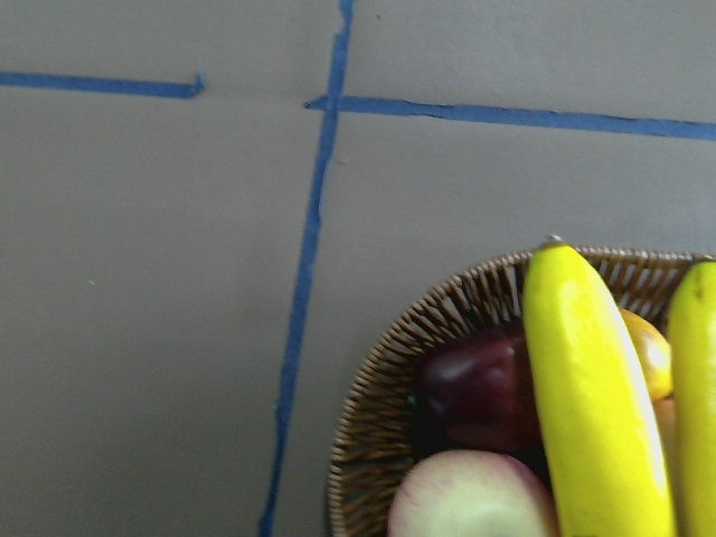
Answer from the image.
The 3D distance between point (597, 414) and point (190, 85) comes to 12 in.
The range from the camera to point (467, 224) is 12 in.
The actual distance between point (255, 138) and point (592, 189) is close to 8 in.
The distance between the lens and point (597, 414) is 8 in.
